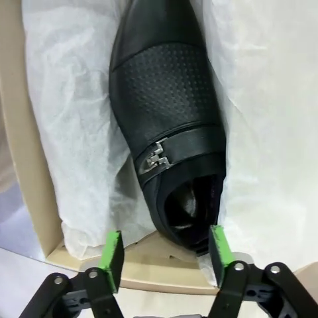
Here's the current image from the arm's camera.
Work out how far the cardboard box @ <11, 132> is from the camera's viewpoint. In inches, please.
~7.9 in
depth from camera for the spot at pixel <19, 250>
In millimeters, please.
~2053 mm
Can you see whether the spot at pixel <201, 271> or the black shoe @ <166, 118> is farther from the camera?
The spot at pixel <201, 271>
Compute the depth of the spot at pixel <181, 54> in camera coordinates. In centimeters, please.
~19.2 cm
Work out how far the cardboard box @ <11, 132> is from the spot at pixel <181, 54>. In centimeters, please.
~17.3 cm
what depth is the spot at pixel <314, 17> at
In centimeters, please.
~15.1 cm
